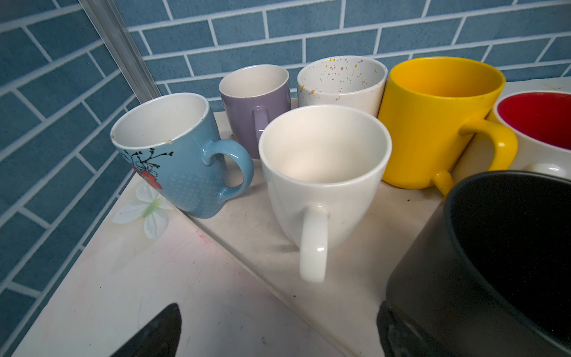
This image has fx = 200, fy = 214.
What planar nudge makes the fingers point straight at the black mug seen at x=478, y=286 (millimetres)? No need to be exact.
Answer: 73 right; 26 up
